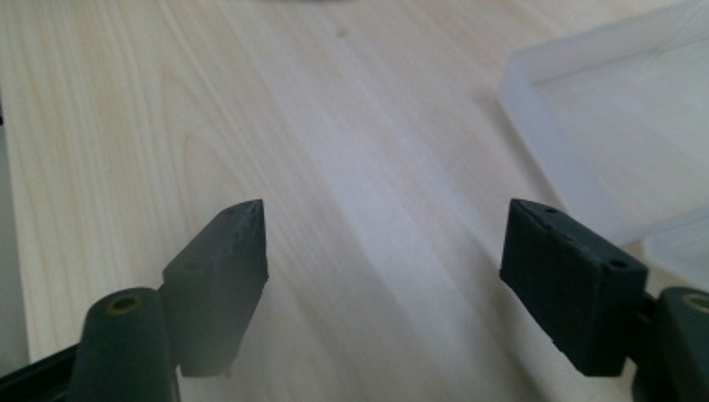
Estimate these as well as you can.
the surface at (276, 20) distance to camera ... 7 inches
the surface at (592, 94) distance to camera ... 6 inches
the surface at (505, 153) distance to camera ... 5 inches
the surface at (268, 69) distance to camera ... 6 inches
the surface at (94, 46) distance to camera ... 7 inches
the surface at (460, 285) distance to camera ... 5 inches
